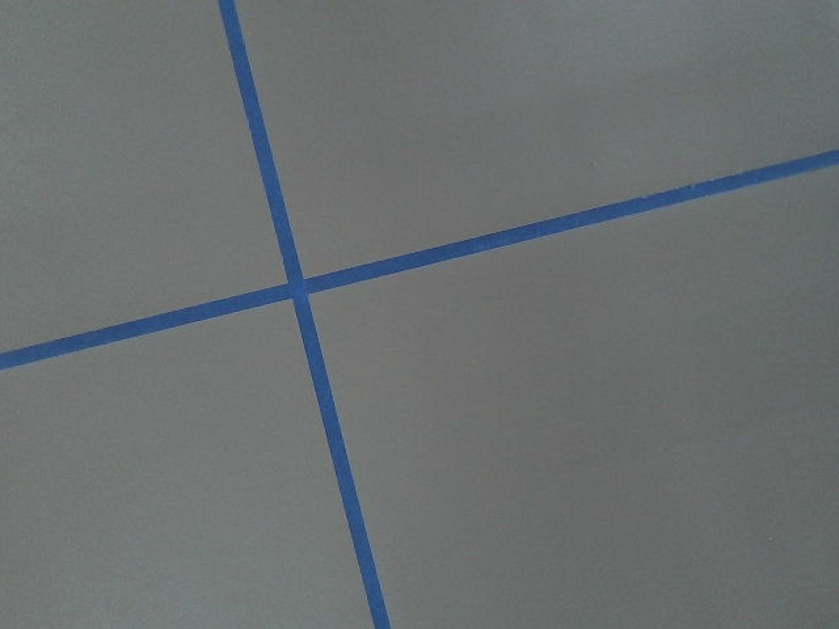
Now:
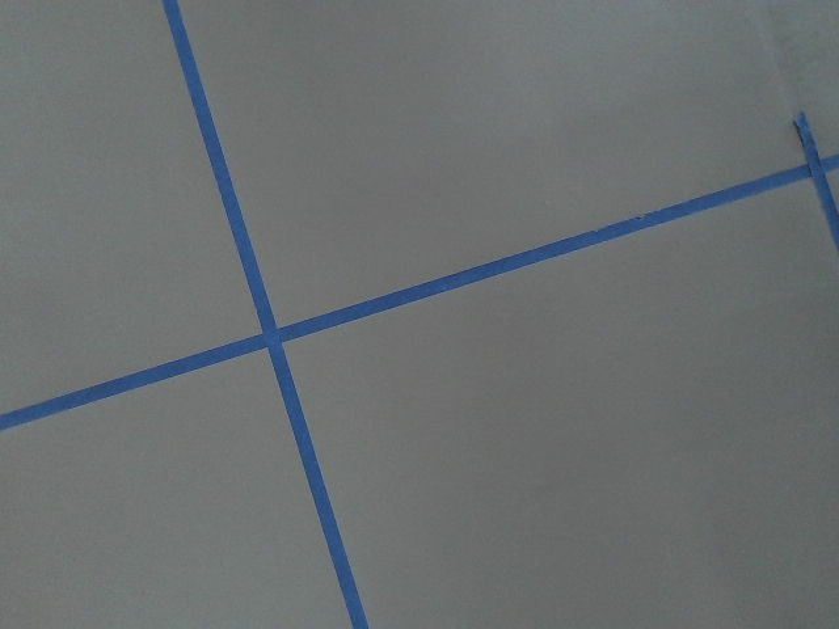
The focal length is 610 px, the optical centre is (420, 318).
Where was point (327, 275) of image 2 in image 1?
[359, 226]
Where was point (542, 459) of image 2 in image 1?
[571, 432]
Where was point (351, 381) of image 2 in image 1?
[378, 340]
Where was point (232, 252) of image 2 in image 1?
[260, 195]
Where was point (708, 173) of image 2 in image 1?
[766, 145]
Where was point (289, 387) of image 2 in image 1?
[312, 341]
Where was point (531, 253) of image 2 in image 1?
[575, 217]
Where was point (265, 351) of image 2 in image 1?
[289, 302]
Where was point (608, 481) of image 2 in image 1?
[638, 459]
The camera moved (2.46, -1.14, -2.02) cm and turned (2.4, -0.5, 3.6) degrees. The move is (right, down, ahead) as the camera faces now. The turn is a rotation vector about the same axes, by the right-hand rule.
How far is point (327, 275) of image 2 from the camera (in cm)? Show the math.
In image 1: (359, 226)
Lens distortion: small
With the camera's turn undone = (359, 226) rotated by (-2.4, 0.5, -3.6) degrees = (360, 256)
Disparity in x = 360 - 327 = 33 px
Pixels from centre = 360 - 420 = -60 px
Depth = (focal length * move right - pixels from centre * move ahead) / disparity = (610 * 2.46 - (-60) * (-2.02)) / 33 = (1500.6 - 121.2) / 33 = 1379.4 / 33 = 41.8 cm
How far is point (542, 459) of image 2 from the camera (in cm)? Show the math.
In image 1: (571, 432)
Lens distortion: small
With the camera's turn undone = (571, 432) rotated by (-2.4, 0.5, -3.6) degrees = (586, 449)
Disparity in x = 586 - 542 = 44 px
Pixels from centre = 586 - 420 = 166 px
Depth = (focal length * move right - pixels from centre * move ahead) / disparity = (610 * 2.46 - 166 * (-2.02)) / 44 = (1500.6 - (-335.32)) / 44 = 1835.92 / 44 = 41.7 cm
